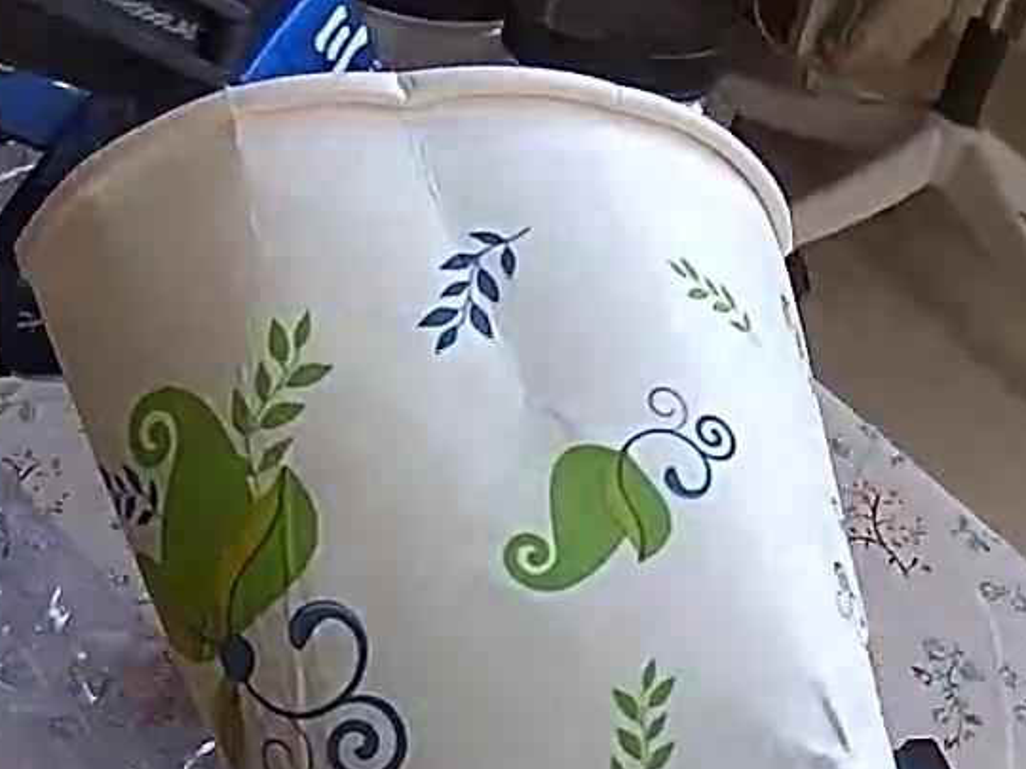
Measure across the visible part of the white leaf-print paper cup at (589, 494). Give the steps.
Actual size ~ 5.8 cm
Edges: (180, 654), (816, 407)
Apparent size = sqrt((816 - 180)**2 + (654 - 407)**2) = 682 px
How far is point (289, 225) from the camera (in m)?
0.085
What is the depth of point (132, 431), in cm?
8.6
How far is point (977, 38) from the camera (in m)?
1.107
